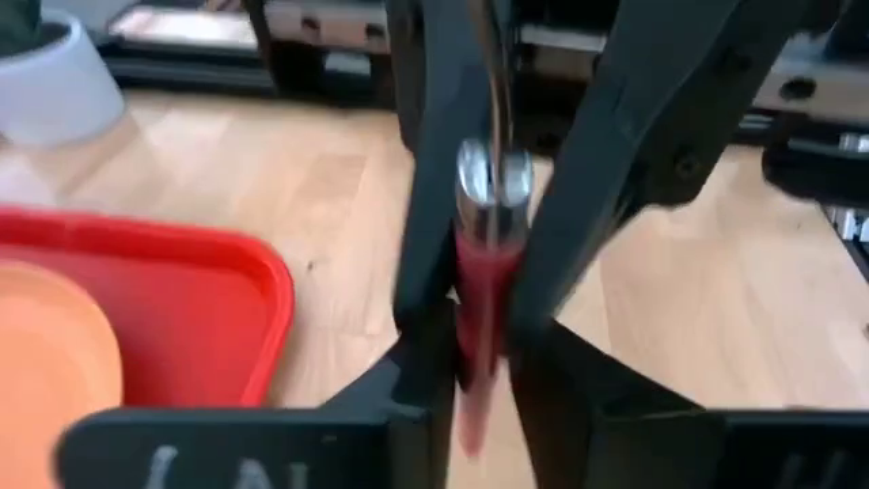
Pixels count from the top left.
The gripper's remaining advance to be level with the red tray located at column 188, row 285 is 0.16 m.
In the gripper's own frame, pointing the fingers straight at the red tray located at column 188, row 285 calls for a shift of 0.17 m left and 0.06 m down.
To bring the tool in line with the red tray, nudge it left.
